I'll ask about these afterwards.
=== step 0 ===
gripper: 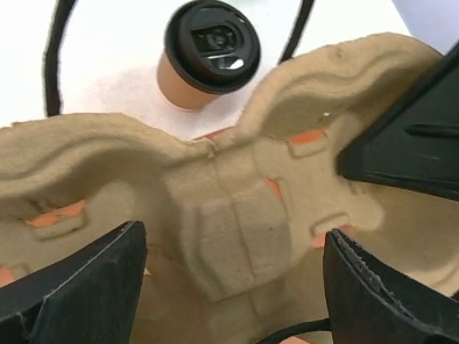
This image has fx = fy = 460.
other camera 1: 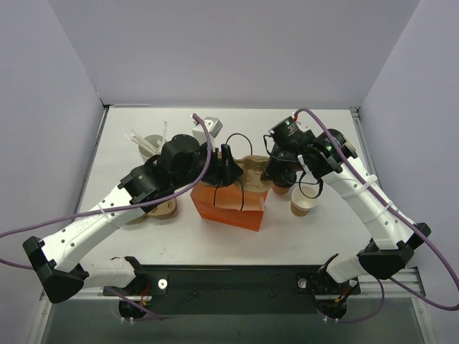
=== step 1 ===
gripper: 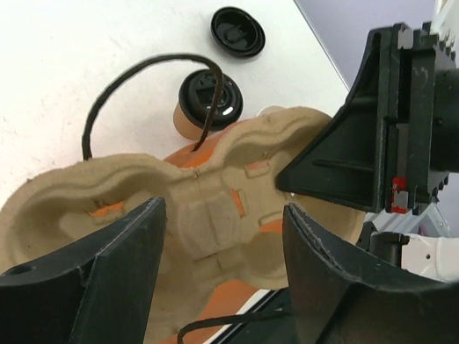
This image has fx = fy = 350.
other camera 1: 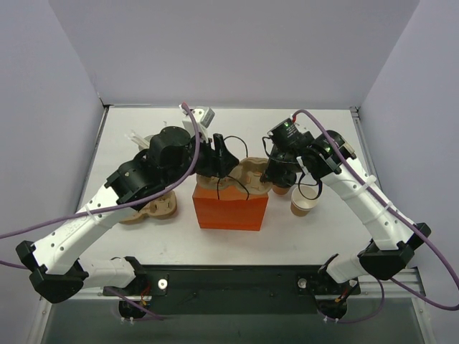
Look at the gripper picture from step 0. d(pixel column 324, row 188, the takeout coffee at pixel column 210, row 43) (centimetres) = 24.9
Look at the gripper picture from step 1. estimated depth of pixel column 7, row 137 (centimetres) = 43.0
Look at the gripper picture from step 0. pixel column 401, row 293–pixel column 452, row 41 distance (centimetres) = 69.8
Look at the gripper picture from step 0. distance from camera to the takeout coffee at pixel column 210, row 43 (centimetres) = 39.6
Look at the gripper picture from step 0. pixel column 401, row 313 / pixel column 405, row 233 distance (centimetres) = 11.9
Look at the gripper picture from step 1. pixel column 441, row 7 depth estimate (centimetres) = 16.4
